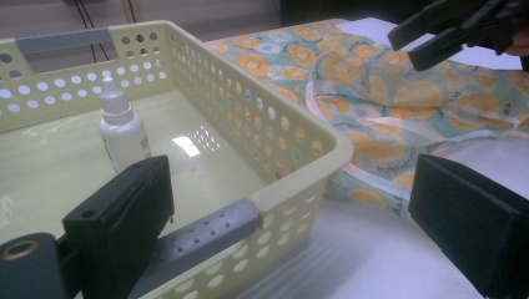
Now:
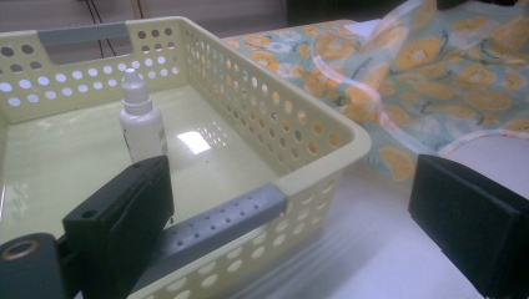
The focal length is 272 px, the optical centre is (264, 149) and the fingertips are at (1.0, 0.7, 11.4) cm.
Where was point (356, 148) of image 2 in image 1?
[337, 157]
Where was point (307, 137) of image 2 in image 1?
[291, 144]
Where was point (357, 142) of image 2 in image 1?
[339, 150]
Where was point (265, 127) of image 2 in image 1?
[250, 133]
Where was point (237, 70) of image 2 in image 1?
[221, 75]
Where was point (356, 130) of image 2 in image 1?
[338, 137]
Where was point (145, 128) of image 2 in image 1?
[126, 138]
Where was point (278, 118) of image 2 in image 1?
[263, 125]
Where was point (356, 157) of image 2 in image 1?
[336, 167]
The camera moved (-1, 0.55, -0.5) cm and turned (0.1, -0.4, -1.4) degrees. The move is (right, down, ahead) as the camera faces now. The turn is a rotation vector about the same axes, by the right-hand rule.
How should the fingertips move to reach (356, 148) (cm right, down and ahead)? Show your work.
Same point in image 1: (337, 157)
Lens distortion: small
With the camera's turn undone = (337, 157) rotated by (-0.1, 0.4, 1.4) degrees = (339, 159)
Disparity in x = 339 − 356 = -17 px
Pixels from centre = 339 − 264 = 75 px
Depth = (focal length × move right − pixels from centre × move ahead) ÷ disparity = (272 × (-1) − 75 × (-0.5)) ÷ (-17) = (-272 − (-37.5)) ÷ (-17) = -234.5 ÷ (-17) = 13.8 cm
Right of the camera = (x − centre x) × depth ÷ focal length = (356 − 264) × 13.8 ÷ 272 = 4.7 cm
Down from the camera = (y − centre y) × depth ÷ focal length = (148 − 149) × 13.8 ÷ 272 = -0.1 cm
Offset = (right, down, depth) − fingertips = (4.7, -0.1, 13.8) − (1.0, 0.7, 11.4) = (3.7, -0.8, 2.4) cm
Would the fingertips close on that exact spot? no
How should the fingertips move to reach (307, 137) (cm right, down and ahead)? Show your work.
Same point in image 1: (291, 144)
Lens distortion: small
With the camera's turn undone = (291, 144) rotated by (-0.1, 0.4, 1.4) degrees = (293, 145)
Disparity in x = 293 − 307 = -14 px
Pixels from centre = 293 − 264 = 29 px
Depth = (focal length × move right − pixels from centre × move ahead) ÷ disparity = (272 × (-1) − 29 × (-0.5)) ÷ (-14) = (-272 − (-14.5)) ÷ (-14) = -257.5 ÷ (-14) = 18.4 cm
Right of the camera = (x − centre x) × depth ÷ focal length = (307 − 264) × 18.4 ÷ 272 = 2.9 cm
Down from the camera = (y − centre y) × depth ÷ focal length = (137 − 149) × 18.4 ÷ 272 = -0.8 cm
Offset = (right, down, depth) − fingertips = (2.9, -0.8, 18.4) − (1.0, 0.7, 11.4) = (1.9, -1.5, 7.0) cm
Would the fingertips close on that exact spot? no
